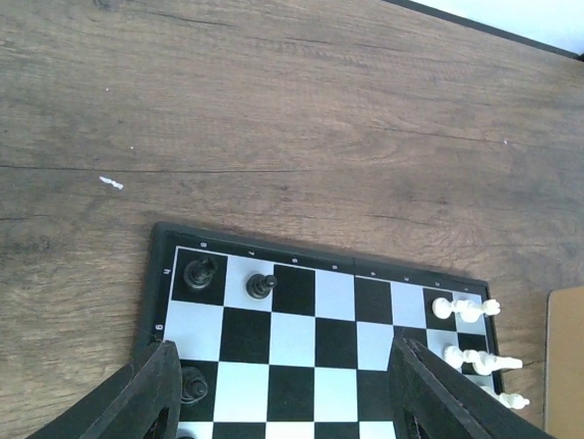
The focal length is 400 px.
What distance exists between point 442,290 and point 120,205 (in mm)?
250

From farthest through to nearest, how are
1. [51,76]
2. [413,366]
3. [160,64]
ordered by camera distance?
1. [160,64]
2. [51,76]
3. [413,366]

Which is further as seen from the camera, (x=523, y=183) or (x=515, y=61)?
(x=515, y=61)

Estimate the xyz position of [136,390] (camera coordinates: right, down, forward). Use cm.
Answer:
(-2.7, 3.0, 6.9)

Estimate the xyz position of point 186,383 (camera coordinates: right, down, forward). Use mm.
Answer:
(-55, 85, 204)

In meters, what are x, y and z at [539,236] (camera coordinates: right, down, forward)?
(0.269, 0.019, 0.435)

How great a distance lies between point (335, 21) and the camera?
40.2 centimetres

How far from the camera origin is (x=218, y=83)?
0.313 metres

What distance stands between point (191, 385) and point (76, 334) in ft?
0.239

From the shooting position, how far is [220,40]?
329 millimetres

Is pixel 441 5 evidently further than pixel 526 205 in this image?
Yes

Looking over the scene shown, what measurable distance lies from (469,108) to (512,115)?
7.7 cm

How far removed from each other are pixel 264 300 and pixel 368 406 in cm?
9.9

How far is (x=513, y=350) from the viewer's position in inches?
14.20

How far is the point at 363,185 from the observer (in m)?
0.346

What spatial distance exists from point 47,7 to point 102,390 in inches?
11.88

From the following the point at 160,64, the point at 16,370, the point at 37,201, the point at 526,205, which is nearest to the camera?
the point at 16,370

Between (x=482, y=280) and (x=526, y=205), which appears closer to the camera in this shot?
(x=482, y=280)

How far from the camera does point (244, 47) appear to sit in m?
0.338

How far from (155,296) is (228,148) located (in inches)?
4.95

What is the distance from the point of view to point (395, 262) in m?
0.334

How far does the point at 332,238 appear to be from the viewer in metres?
0.313

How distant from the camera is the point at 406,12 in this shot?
46.3 cm
